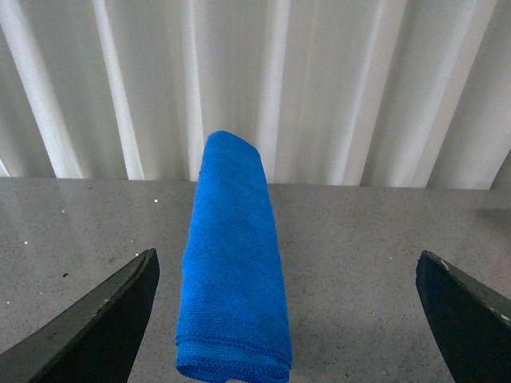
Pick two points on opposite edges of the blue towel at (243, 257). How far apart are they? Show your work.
Physical size ~ 9.8 cm
Edges: (183, 257), (279, 257)
Size in pixels = 279 - 183 = 96 px
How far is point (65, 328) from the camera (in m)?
0.07
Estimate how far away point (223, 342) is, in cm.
23.6
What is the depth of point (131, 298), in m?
0.08
